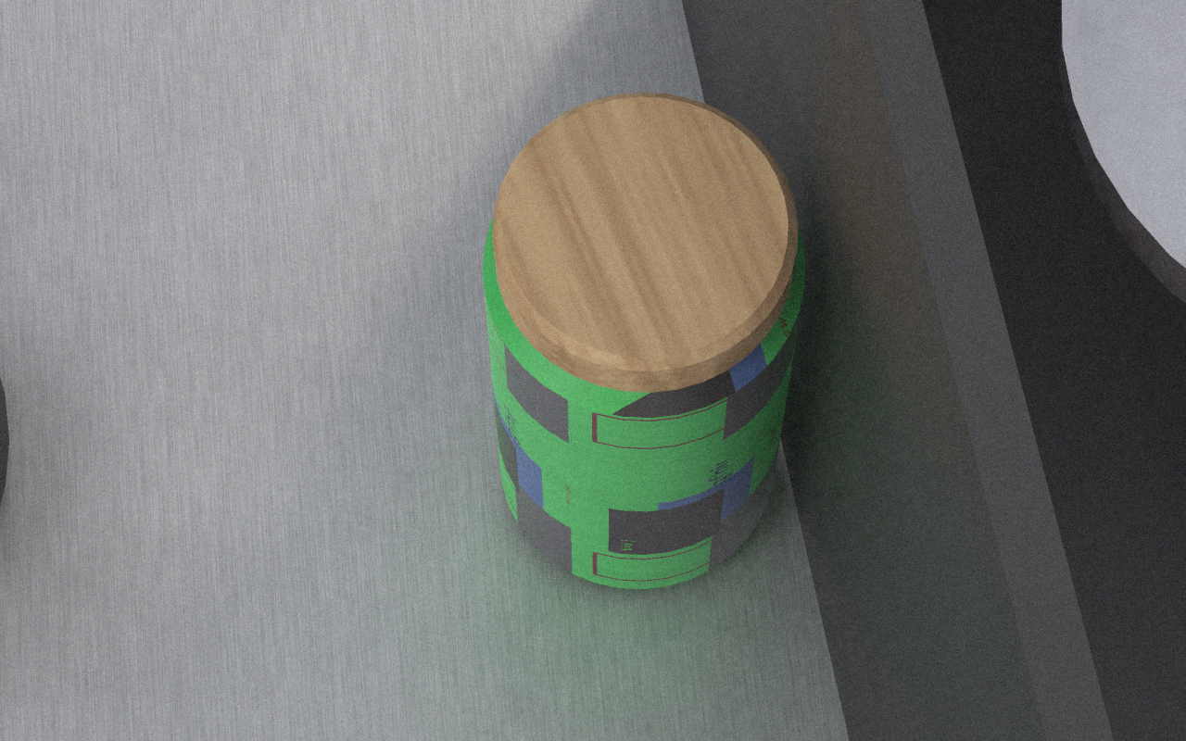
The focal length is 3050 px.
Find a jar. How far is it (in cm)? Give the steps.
Location: (641, 335)
Opposite edges: (488, 340), (795, 340)
Apparent size = 795 − 488 = 307 px
Real size ≈ 6.0 cm
Depth = focal length × real size / apparent size = 3050 × 6.0 / 307 = 59.6 cm
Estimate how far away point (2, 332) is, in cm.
71.7
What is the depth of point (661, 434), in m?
0.594
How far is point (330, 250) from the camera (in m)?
0.724
